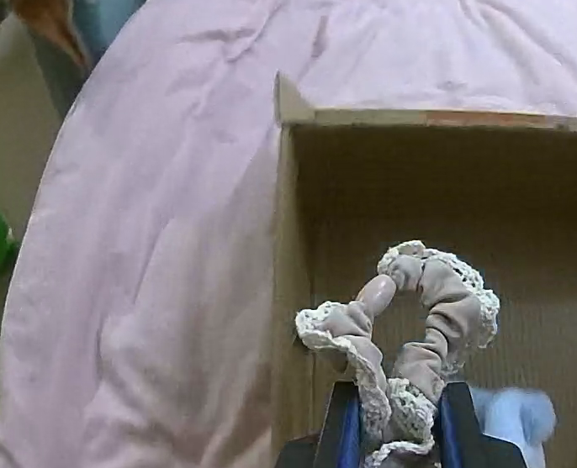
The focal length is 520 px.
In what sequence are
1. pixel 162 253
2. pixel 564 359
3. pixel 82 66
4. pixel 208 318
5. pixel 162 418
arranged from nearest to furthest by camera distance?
pixel 564 359 < pixel 162 418 < pixel 208 318 < pixel 162 253 < pixel 82 66

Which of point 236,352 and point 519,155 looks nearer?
point 519,155

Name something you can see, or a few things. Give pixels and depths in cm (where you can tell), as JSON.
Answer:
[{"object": "open cardboard box", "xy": [539, 126], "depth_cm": 20.5}, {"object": "beige lace-edged scrunchie", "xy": [419, 317]}, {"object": "light blue fluffy toy", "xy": [518, 416], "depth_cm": 19.7}]

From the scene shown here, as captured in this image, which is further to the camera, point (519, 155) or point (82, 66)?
point (82, 66)

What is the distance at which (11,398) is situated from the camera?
31.0cm

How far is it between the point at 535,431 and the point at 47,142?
759 mm

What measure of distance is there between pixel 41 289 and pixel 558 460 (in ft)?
1.168

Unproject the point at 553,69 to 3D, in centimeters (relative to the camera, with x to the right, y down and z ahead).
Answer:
(29.1, -19.3, 51.3)

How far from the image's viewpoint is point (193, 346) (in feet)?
1.068

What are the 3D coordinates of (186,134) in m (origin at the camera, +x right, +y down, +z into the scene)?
(-0.092, -0.087, 0.449)

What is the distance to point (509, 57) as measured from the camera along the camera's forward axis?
55.0 centimetres

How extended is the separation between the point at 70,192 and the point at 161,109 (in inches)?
4.55

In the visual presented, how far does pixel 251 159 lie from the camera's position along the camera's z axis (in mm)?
437

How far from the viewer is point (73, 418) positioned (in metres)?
0.307

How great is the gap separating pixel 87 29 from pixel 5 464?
1.257 ft

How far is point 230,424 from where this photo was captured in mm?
293

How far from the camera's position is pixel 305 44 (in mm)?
557

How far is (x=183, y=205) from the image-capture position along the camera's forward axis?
40.1cm
